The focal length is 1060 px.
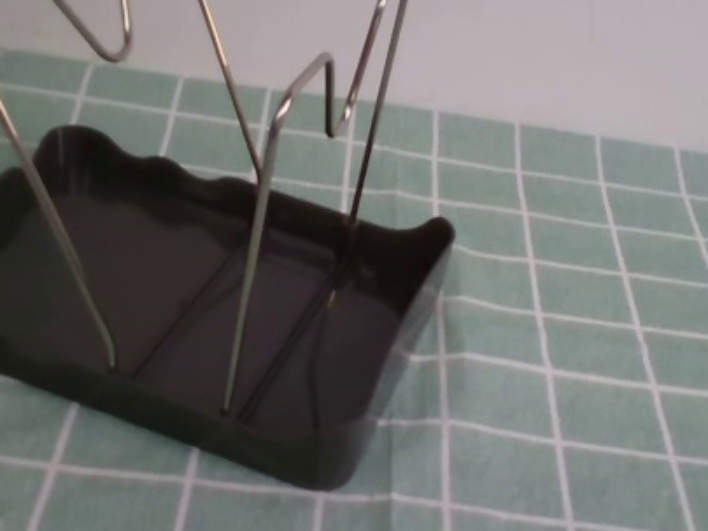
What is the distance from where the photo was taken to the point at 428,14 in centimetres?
57.9

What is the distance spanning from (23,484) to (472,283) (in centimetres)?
22.4

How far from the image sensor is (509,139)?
2.012ft

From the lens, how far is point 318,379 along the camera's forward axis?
44.4 centimetres

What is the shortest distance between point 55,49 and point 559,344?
0.328 m

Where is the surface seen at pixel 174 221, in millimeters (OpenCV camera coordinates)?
(-85, -21, 509)

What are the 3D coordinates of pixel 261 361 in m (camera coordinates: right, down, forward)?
(-0.038, 0.040, 0.447)

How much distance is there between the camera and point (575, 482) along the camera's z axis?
423mm

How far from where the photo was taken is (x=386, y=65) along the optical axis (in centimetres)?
59.2

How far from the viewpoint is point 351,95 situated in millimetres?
593

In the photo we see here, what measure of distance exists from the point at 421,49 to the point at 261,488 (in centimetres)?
29.2

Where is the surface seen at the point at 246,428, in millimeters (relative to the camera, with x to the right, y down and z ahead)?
(-40, 60, 395)

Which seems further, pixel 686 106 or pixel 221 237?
pixel 686 106

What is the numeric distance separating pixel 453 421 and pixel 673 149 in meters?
0.282

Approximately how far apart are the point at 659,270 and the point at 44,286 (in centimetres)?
29.9

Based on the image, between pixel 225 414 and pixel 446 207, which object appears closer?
pixel 225 414

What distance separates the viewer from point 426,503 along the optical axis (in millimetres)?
403

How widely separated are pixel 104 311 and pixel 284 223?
100 millimetres

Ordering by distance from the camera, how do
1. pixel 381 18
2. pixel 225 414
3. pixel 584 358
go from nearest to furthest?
pixel 225 414
pixel 584 358
pixel 381 18

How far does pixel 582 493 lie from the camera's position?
0.419m

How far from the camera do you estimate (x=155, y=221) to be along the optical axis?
1.664 ft

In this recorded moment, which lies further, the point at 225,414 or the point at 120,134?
the point at 120,134

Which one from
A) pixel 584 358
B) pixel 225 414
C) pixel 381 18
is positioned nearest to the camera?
pixel 225 414
